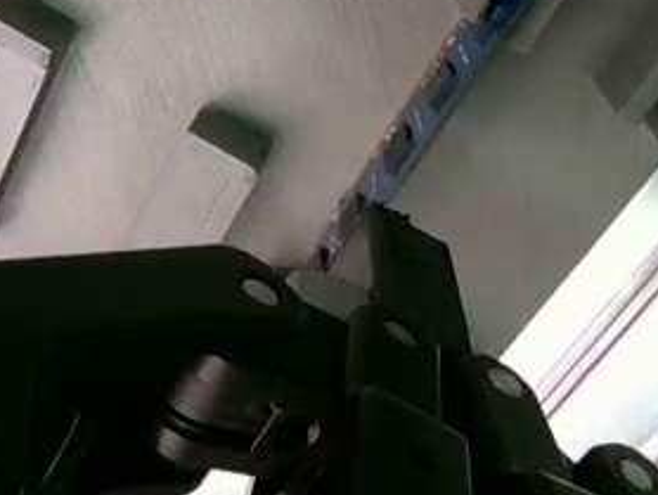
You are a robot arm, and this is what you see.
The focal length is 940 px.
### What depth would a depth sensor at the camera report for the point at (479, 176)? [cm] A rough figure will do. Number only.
21

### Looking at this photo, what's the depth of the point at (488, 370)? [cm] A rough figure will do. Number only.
13

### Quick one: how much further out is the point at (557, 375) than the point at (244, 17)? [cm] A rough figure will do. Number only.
4

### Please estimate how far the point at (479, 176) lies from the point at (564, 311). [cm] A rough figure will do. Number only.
4

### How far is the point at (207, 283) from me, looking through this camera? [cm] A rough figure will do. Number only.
11

